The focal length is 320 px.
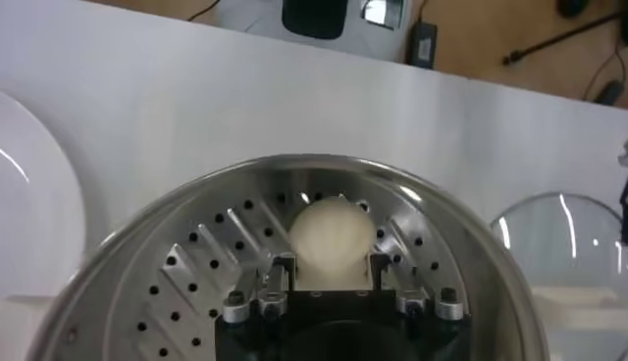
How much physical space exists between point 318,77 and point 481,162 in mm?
242

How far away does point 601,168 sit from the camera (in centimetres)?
45.7

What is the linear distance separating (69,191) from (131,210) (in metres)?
0.061

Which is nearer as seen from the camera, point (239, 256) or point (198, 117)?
point (239, 256)

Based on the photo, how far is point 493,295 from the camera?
22.5 cm

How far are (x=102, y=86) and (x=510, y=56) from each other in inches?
55.30

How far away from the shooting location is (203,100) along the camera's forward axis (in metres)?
0.369

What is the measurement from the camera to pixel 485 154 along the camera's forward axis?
1.404 feet

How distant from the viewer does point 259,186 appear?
0.234 meters

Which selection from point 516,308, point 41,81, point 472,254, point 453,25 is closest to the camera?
point 516,308

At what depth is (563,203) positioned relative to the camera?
44.9cm

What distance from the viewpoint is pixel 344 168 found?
0.178m

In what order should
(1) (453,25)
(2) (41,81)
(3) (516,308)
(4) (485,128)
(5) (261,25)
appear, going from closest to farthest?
(3) (516,308) < (2) (41,81) < (4) (485,128) < (5) (261,25) < (1) (453,25)

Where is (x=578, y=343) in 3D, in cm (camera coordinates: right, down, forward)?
(37.4, 22.5, 45.8)

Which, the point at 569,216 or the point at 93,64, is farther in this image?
the point at 569,216

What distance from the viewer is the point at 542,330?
0.652 ft

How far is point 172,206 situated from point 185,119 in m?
0.235

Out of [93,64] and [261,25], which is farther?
[261,25]

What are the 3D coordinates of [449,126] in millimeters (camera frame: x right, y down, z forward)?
(173, -79, 419)

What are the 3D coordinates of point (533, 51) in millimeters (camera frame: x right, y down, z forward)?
(853, -531, 1258)

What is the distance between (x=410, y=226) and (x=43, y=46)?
0.414 m

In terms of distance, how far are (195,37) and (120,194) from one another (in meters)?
0.197

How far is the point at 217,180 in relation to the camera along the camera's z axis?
16.5cm
